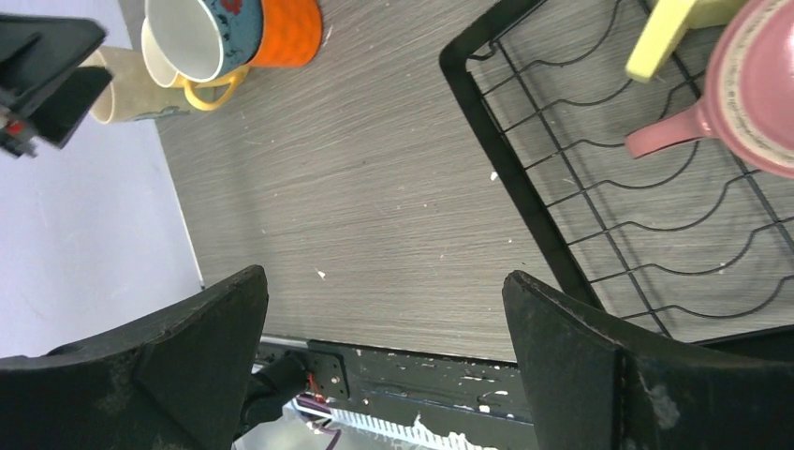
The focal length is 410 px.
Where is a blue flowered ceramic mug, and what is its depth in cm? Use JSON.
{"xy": [216, 25], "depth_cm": 32.8}
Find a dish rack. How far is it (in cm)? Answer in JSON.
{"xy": [663, 229], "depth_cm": 29.0}
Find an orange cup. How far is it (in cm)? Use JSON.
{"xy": [290, 23], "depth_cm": 40.3}
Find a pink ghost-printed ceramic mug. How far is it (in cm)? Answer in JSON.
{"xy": [742, 112], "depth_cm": 16.1}
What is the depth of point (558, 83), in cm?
30.8
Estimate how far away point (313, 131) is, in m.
0.491
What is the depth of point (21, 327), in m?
0.605
